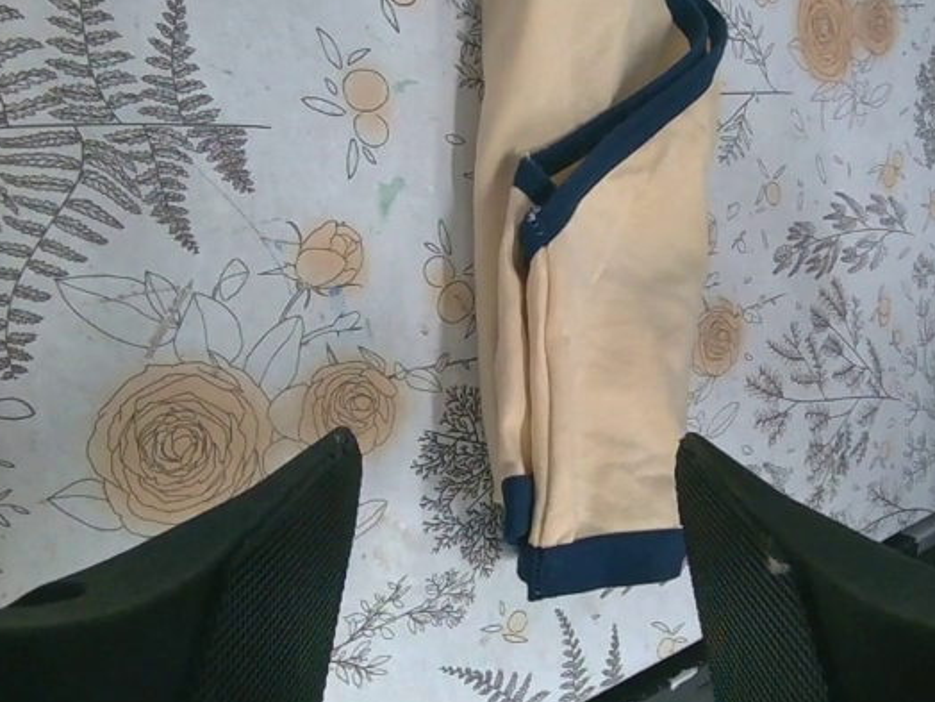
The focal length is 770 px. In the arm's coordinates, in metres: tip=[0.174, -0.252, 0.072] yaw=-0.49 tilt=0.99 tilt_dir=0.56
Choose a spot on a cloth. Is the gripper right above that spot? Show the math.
Cloth: pixel (598, 74)
Spot straight below the gripper: (366, 408)
Gap right in the image ≈ 0.058 m
Gap up in the image ≈ 0.092 m
Image right, in the arm's axes = (cos(yaw), sin(yaw)) = (cos(-0.49), sin(-0.49)) = (0.882, -0.471)
Image up, in the arm's axes = (-sin(yaw), cos(yaw)) = (0.471, 0.882)
Move = gap right × image right + gap up × image up = 0.058 × (0.882, -0.471) + 0.092 × (0.471, 0.882) = (0.094, 0.054) m
Target = tip + move = (0.174, -0.252) + (0.094, 0.054) = (0.268, -0.198) m
Length of the move = √(0.094² + 0.054²) = 0.108 m
Lined up (within 0.02 m)? 0.108 ≥ 0.02, so no
